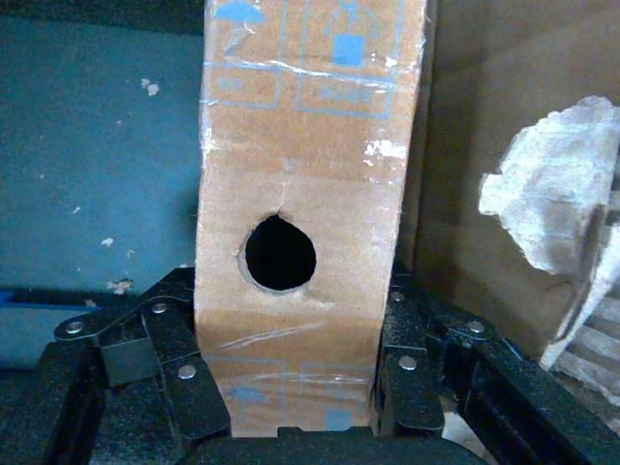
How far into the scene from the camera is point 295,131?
9.7 cm

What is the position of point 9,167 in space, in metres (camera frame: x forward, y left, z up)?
(0.226, 0.171, 0.037)

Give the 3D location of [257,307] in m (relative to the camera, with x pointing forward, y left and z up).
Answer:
(0.107, 0.014, -0.019)

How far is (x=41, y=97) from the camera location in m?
0.222

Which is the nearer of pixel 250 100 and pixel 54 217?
pixel 250 100

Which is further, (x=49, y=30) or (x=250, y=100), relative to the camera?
(x=49, y=30)

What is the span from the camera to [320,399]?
0.373ft

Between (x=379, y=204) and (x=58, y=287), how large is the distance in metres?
0.219

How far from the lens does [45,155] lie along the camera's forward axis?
22.7 centimetres

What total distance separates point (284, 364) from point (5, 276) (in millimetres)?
213

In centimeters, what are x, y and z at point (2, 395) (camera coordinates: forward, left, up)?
(20.6, 16.1, -8.6)

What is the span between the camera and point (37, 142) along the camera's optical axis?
0.741 feet

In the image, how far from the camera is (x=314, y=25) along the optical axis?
0.306ft

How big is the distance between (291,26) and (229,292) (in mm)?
64

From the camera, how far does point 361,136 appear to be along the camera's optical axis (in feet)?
0.322

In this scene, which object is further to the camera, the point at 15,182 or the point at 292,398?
the point at 15,182

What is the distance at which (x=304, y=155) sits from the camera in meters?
0.098

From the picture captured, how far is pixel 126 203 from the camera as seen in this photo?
9.39 inches

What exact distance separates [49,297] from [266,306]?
19.7cm

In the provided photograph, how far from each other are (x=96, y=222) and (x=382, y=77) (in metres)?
0.202
